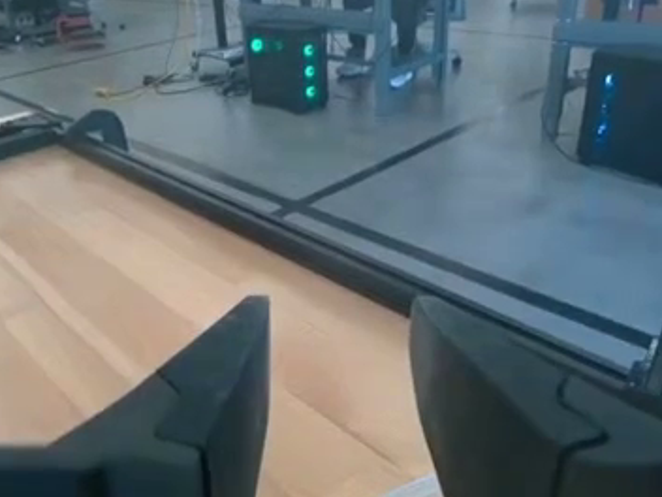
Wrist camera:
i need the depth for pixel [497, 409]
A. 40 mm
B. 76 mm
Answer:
B
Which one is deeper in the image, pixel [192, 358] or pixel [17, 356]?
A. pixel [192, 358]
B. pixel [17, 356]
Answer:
B
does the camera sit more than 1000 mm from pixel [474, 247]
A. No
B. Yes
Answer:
B
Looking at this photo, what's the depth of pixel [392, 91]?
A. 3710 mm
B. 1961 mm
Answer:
A
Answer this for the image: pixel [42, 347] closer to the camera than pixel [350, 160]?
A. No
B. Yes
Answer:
B
